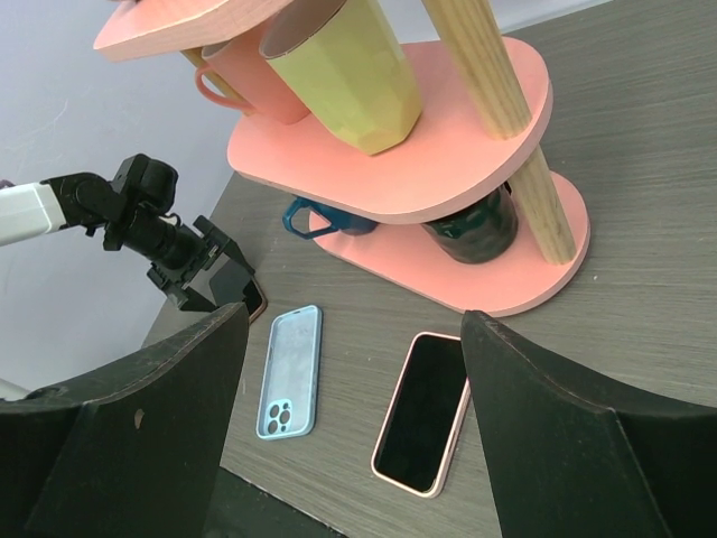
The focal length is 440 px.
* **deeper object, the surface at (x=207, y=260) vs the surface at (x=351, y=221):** The surface at (x=207, y=260)
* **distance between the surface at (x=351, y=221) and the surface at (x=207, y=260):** 229 millimeters
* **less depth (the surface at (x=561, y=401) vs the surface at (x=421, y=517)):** The surface at (x=561, y=401)
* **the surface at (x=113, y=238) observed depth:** 540 millimeters
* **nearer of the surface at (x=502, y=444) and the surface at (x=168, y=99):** The surface at (x=502, y=444)
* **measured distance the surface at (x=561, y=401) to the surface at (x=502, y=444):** 37 millimeters
